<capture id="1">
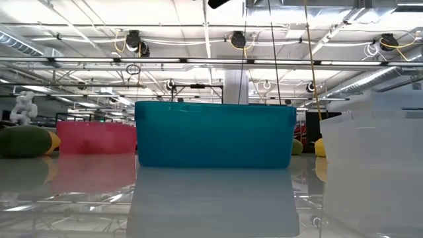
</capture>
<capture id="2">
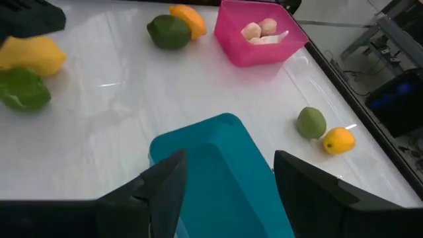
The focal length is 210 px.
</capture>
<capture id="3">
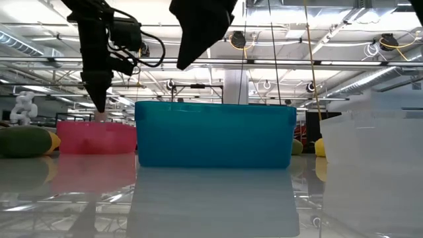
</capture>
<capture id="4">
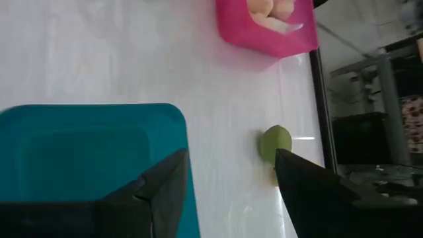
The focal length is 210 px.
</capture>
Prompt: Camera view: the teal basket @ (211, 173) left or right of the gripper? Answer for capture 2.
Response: left

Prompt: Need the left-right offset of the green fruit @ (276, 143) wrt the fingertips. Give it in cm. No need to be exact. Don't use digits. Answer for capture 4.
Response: right eight centimetres

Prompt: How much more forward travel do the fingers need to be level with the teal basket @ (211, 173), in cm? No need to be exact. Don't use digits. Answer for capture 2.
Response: sixteen centimetres

